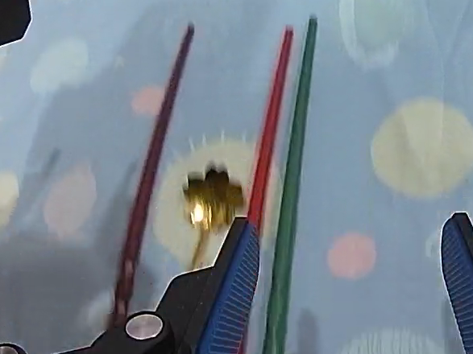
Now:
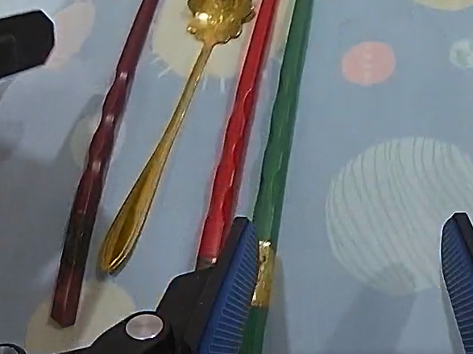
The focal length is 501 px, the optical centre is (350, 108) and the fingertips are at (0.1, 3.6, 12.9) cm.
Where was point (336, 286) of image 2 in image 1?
out of view
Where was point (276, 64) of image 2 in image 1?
[269, 256]
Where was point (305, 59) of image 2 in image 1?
[295, 250]
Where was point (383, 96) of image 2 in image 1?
[366, 289]
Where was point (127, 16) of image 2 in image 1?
[127, 195]
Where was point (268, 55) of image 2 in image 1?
[261, 244]
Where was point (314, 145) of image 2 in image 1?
[306, 337]
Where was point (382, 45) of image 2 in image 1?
[364, 237]
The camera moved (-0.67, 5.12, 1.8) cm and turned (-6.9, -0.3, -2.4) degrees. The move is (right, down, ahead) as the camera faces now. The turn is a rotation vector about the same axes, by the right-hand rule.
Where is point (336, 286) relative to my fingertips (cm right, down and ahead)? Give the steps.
In image 1: out of view, so can't triangulate
Depth ≈ 13.7 cm
Right of the camera ≈ -0.4 cm
Down from the camera ≈ 5.1 cm
Offset = (right, down, depth) - fingertips = (-0.4, 5.1, 13.7) - (0.1, 3.6, 12.9) = (-0.5, 1.5, 0.8) cm
Would the fingertips close on that exact spot? maybe
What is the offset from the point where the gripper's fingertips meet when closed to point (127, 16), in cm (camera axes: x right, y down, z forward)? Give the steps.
In image 1: (127, 195)
Lens distortion: too large to triangulate
Depth ≈ 20.5 cm
Right of the camera ≈ -9.9 cm
Down from the camera ≈ -4.1 cm
Offset = (right, down, depth) - fingertips = (-9.9, -4.1, 20.5) - (0.1, 3.6, 12.9) = (-10.0, -7.7, 7.6) cm
Would the fingertips close on that exact spot? no
